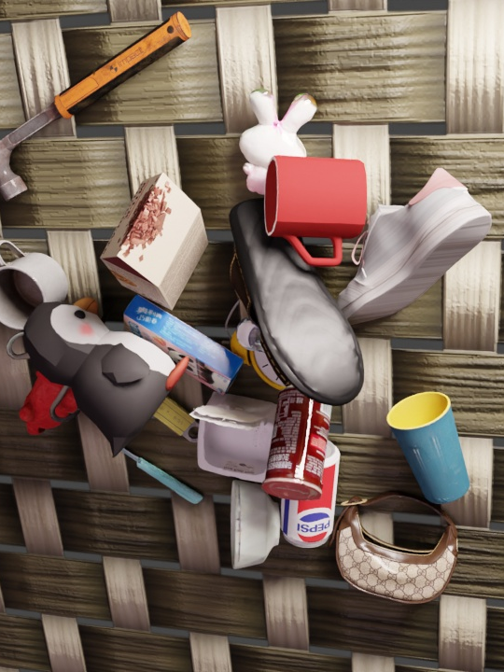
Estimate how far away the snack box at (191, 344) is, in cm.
106.0
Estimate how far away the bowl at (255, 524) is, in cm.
113.0
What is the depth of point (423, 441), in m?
1.004
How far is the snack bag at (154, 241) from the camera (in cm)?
93.4
